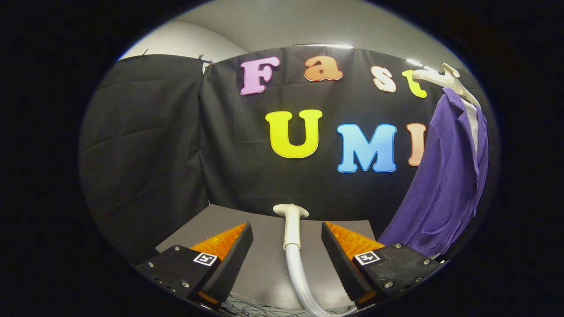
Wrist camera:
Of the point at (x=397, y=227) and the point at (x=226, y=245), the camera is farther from the point at (x=397, y=227).
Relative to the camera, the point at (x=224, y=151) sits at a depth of 829 mm.
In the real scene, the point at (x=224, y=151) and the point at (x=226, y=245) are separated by 820 mm, point to point.
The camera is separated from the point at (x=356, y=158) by 745 mm.
